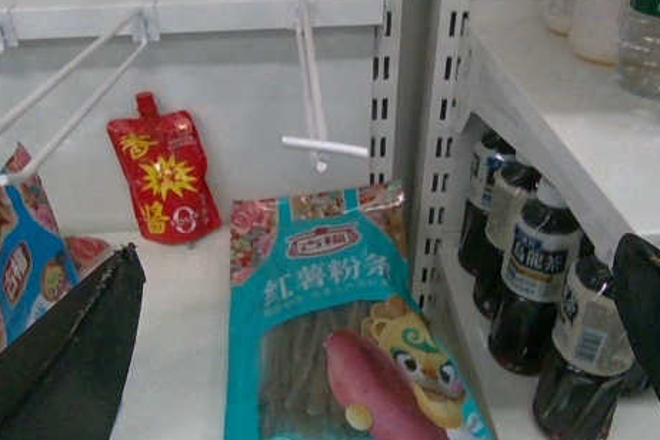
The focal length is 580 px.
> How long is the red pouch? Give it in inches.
7.0 inches
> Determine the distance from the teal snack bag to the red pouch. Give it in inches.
10.9 inches
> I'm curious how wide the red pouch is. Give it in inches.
3.5 inches
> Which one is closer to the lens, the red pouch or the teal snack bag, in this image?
The teal snack bag
